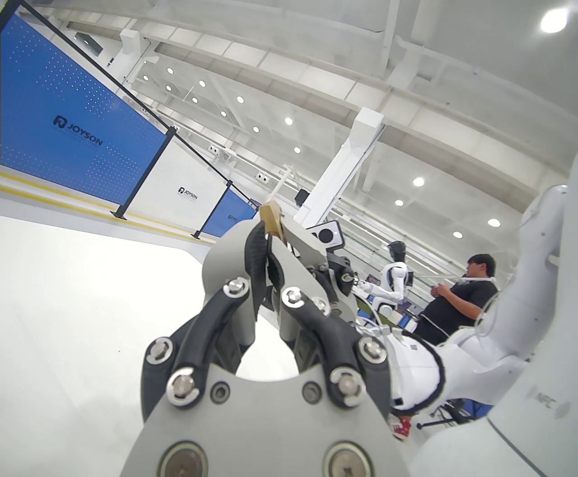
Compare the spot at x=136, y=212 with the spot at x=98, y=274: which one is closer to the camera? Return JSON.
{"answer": "spot at x=98, y=274"}
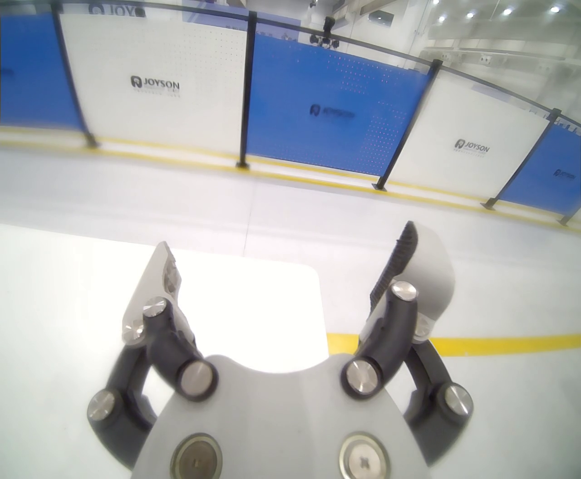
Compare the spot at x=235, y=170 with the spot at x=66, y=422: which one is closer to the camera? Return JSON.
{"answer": "spot at x=66, y=422"}
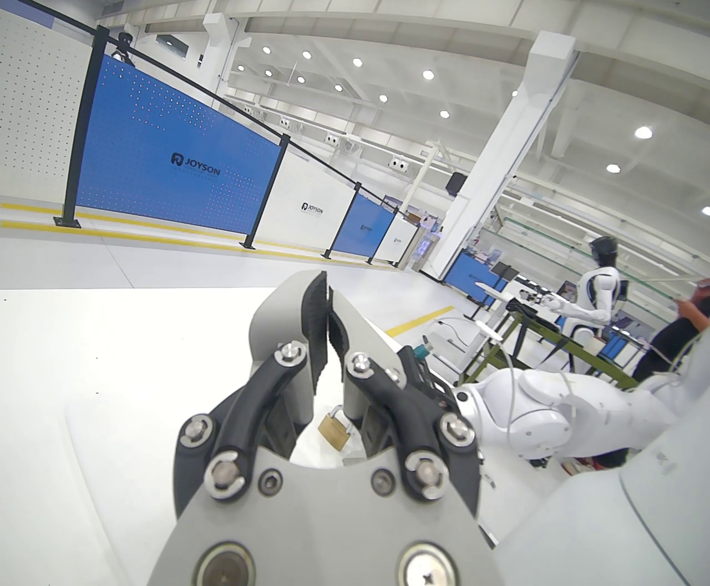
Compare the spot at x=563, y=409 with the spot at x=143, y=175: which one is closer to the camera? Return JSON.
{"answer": "spot at x=563, y=409"}
